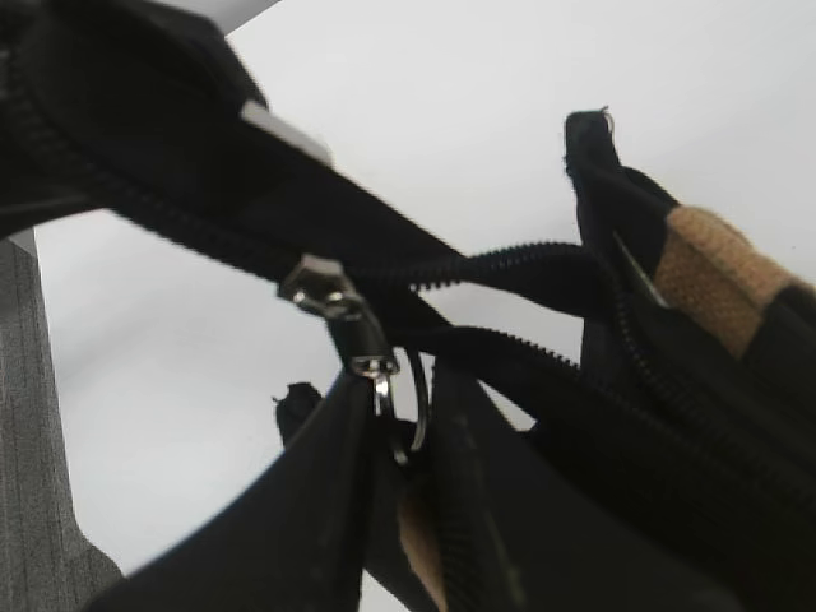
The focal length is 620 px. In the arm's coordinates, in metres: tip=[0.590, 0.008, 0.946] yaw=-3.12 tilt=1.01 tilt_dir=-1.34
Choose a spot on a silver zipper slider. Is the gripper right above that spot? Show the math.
Silver zipper slider: at (318, 288)
Going straight down, the gripper lands at: (533, 550)
Error right in the image ≈ -0.004 m
Error up in the image ≈ 0.011 m
Image right, in the arm's axes = (cos(yaw), sin(yaw)) = (cos(-3.12), sin(-3.12)) = (-1.000, -0.022)
Image up, in the arm's axes = (-sin(yaw), cos(yaw)) = (0.022, -1.000)
Move = error right × image right + error up × image up = -0.004 × (-1.000, -0.022) + 0.011 × (0.022, -1.000) = (0.004, -0.011) m
Goal = tip + move = (0.590, 0.008) + (0.004, -0.011) = (0.594, -0.003) m
Distance to move = √(0.004² + (-0.011)²) = 0.012 m
Lined up (within 0.02 m)? 0.012 < 0.02, so yes
